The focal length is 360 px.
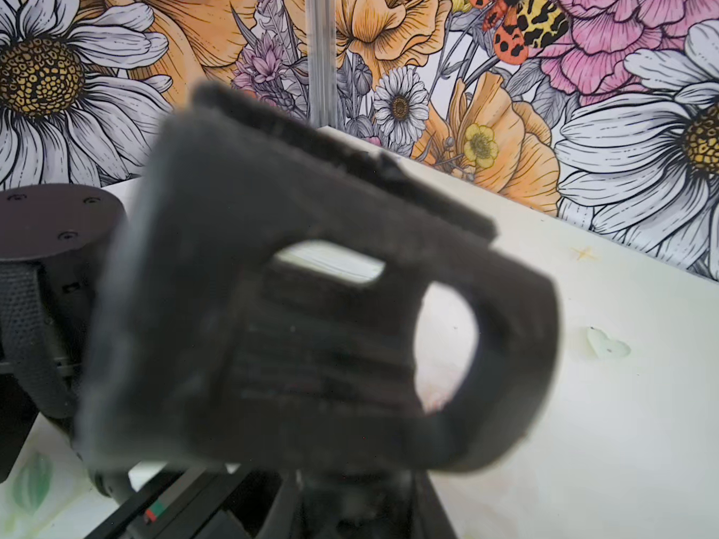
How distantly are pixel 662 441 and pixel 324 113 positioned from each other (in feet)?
2.34

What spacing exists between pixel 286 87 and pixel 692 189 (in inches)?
24.53

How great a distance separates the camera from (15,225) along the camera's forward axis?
139 mm

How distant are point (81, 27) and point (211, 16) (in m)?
0.17

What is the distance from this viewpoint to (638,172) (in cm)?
42.8

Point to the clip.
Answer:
(322, 300)

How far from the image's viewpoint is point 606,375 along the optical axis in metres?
0.29

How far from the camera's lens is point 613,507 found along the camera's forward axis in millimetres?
214

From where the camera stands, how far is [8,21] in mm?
406

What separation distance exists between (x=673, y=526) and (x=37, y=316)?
0.34 metres

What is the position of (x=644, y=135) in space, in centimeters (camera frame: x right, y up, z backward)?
(32.1, 14.0, -41.1)

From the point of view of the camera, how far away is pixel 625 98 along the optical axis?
410mm

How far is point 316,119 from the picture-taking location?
0.76 metres

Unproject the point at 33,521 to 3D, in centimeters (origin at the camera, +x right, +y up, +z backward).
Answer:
(-17.8, -12.9, -19.1)

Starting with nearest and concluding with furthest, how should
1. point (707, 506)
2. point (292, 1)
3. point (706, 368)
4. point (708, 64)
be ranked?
point (707, 506) < point (706, 368) < point (708, 64) < point (292, 1)

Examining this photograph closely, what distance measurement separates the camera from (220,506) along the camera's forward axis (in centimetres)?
12.8

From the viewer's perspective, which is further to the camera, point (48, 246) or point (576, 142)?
point (576, 142)

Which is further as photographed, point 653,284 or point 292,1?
point 292,1
